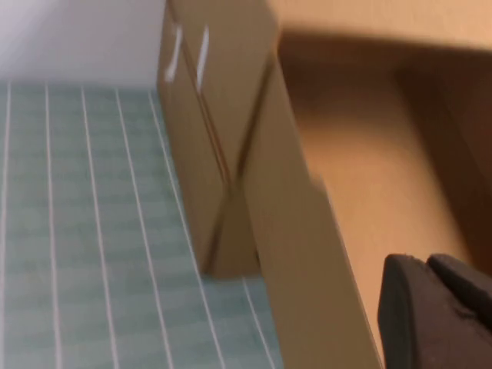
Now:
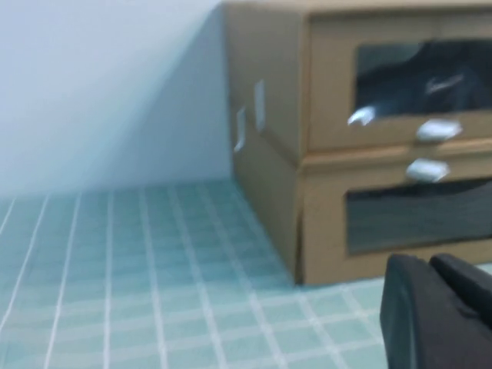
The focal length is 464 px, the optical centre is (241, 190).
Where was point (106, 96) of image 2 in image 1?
out of view
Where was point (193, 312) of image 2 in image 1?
[94, 300]
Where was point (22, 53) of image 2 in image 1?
out of view
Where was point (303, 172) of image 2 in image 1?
[228, 191]
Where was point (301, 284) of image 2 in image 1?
[208, 271]
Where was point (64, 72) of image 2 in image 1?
out of view
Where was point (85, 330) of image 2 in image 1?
out of view
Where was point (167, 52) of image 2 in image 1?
out of view
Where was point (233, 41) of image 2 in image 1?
out of view
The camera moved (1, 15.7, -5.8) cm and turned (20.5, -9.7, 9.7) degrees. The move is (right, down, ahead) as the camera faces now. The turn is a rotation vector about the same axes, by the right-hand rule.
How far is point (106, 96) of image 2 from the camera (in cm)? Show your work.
Same point in image 1: out of view, so can't triangulate
Estimated depth ≈ 68.4 cm
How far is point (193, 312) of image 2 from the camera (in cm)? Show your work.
Same point in image 1: (94, 300)
Lens distortion: small
With the camera's turn undone = (94, 300) rotated by (-20.5, 9.7, -9.7) degrees = (198, 513)
Shift in y = 513 - 312 = 201 px
Pixels from centre = 513 - 190 = 323 px
Depth = (focal length × move down - pixels from centre × move ahead) / shift = (464 × 15.7 - 323 × (-5.8)) / 201 = (7284.8 - (-1873.4)) / 201 = 9158.2 / 201 = 45.6 cm
